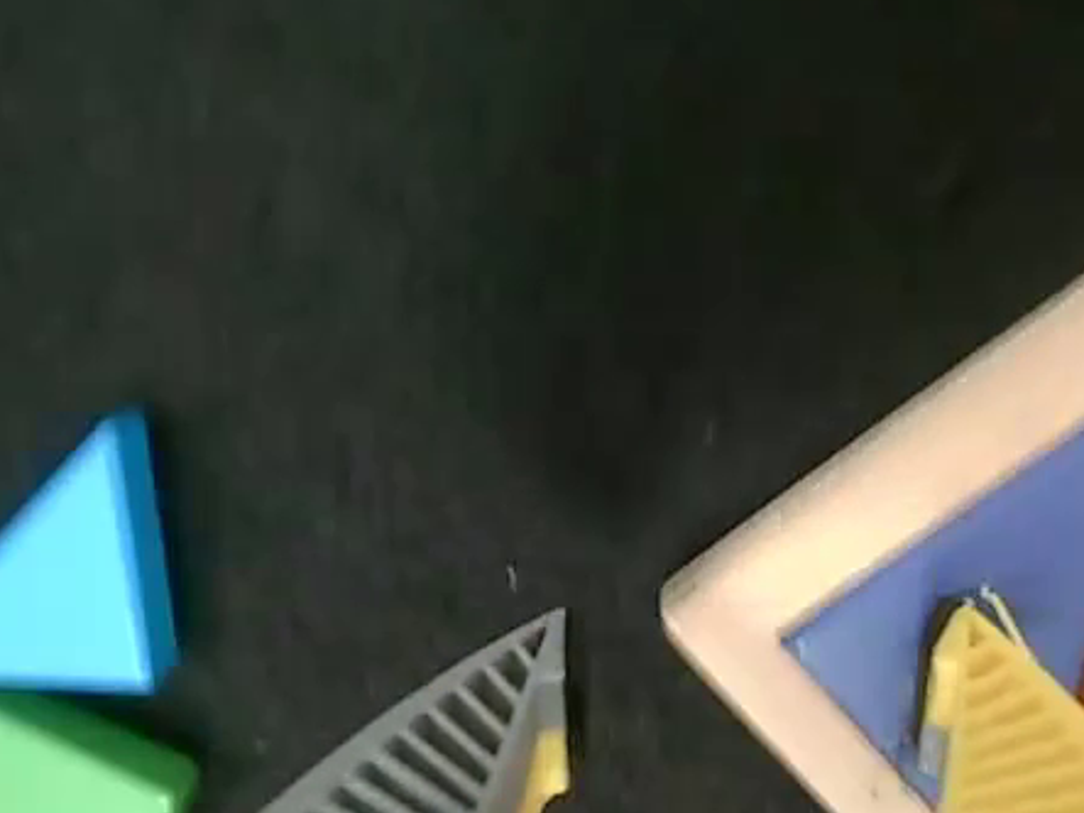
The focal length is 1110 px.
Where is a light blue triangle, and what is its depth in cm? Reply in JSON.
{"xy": [64, 576], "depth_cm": 13.1}
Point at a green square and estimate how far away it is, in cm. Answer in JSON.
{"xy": [15, 811], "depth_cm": 14.1}
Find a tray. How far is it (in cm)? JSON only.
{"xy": [862, 527], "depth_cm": 12.2}
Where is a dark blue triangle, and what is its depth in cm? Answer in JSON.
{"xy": [1055, 561], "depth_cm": 12.3}
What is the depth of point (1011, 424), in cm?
11.7
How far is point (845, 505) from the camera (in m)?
0.121
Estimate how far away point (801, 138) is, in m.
0.115
